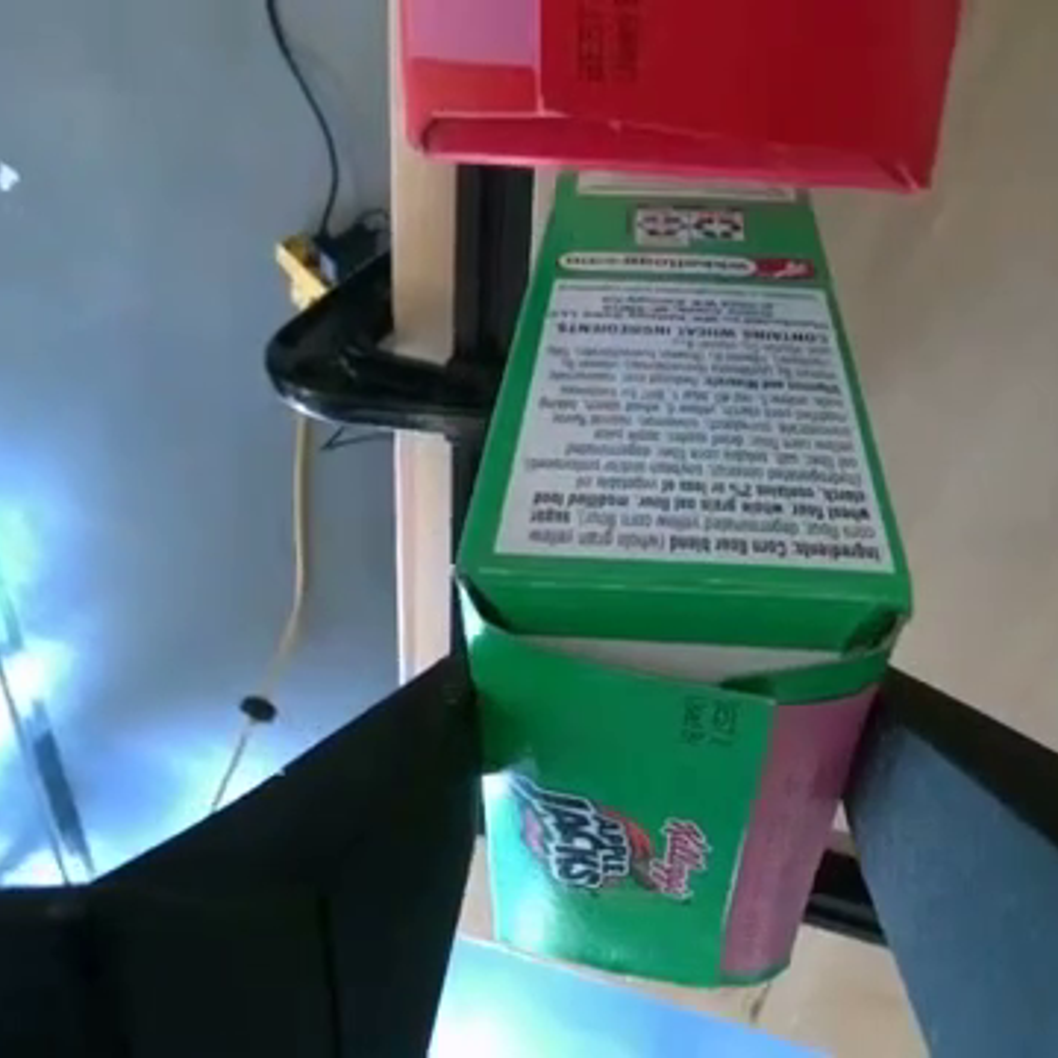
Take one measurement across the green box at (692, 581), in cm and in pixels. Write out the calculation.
Real span: about 4.0 cm
Edges: (468, 519), (896, 638)
Apparent span = sqrt((896 - 468)^2 + (638 - 519)^2) = 444 px
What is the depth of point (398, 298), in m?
0.271
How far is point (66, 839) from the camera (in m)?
2.302
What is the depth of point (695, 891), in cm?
10.6
